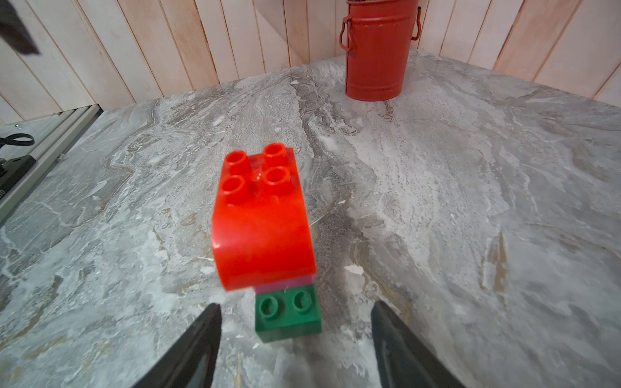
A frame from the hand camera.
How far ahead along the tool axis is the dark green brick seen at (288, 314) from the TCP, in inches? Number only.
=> 0.3
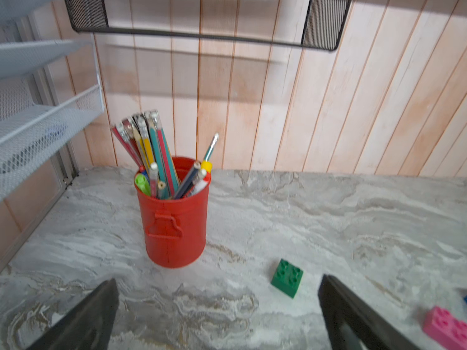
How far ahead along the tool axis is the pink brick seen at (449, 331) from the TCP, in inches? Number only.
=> 2.7
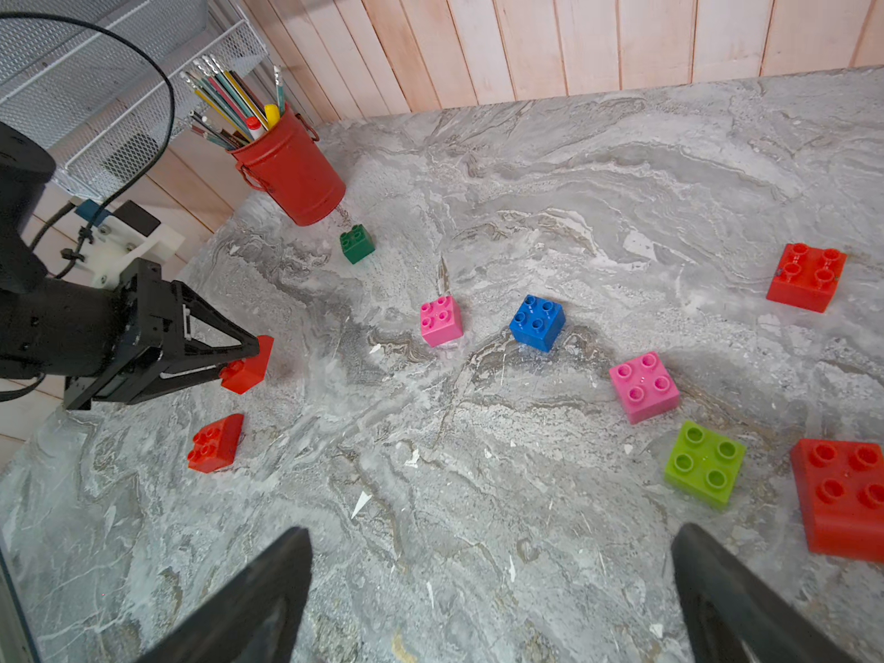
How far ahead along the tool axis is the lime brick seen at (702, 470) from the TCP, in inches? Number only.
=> 3.6
